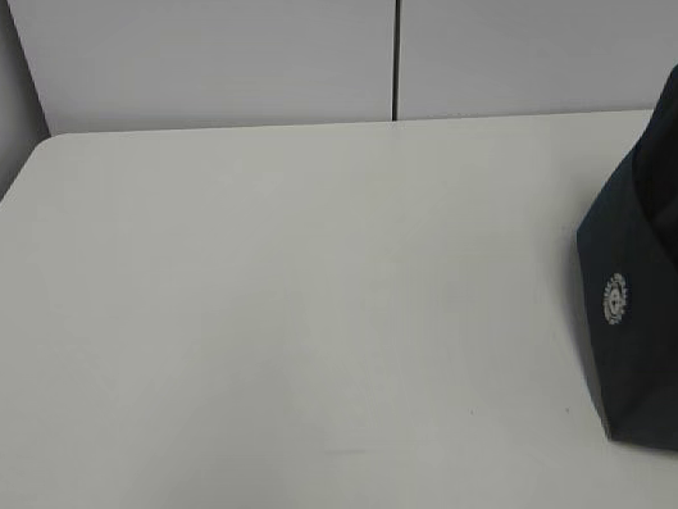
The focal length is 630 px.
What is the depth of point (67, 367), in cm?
42.4
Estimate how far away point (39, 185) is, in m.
0.56
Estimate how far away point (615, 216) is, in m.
0.42
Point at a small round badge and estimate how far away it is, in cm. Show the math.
Pixel: (617, 286)
Opposite edges: (615, 273), (615, 323)
Span in the image = 323 - 273 = 50 px
Actual span ≈ 3.2 cm
Distance = focal length × actual span / span in the image = 630 × 3.2 / 50 = 40.3 cm
